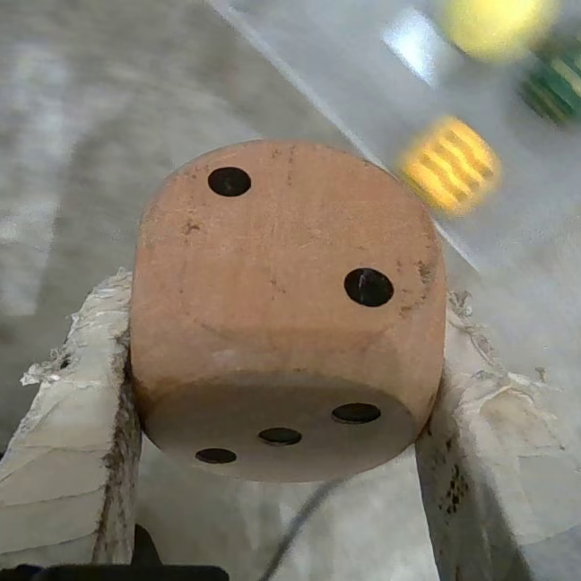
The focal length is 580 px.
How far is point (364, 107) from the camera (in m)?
0.44
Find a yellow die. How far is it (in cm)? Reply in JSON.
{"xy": [449, 167], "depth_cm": 39.7}
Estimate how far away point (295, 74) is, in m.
0.44
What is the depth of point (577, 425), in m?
0.50
